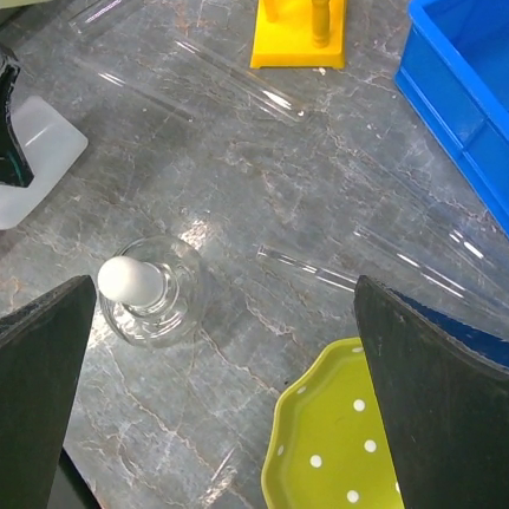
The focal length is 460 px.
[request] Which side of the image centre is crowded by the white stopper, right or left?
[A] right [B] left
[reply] B
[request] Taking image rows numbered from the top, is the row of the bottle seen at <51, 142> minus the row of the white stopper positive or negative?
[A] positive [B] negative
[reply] B
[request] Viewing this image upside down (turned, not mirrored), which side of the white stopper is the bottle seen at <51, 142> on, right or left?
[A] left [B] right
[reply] B
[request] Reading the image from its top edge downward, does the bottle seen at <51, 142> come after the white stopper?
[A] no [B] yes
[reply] A
